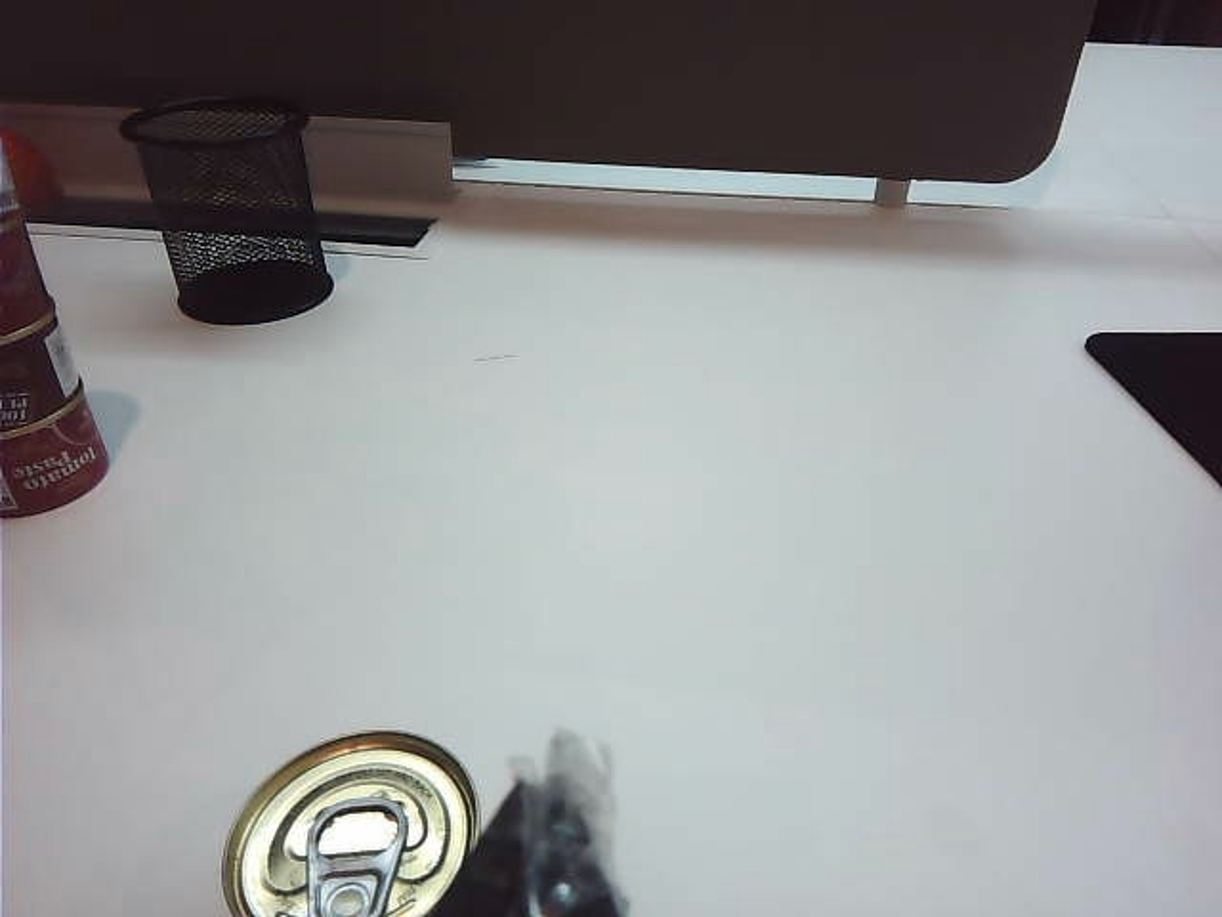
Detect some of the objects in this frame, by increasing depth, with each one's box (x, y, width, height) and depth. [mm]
1. red tomato paste can: [0, 313, 80, 119], 322 mm
2. red tomato paste can: [0, 386, 109, 132], 335 mm
3. black mesh pen holder: [120, 99, 214, 226], 433 mm
4. black mouse pad: [1086, 332, 136, 151], 442 mm
5. black desk divider panel: [0, 0, 1094, 181], 596 mm
6. red round object: [0, 128, 63, 84], 631 mm

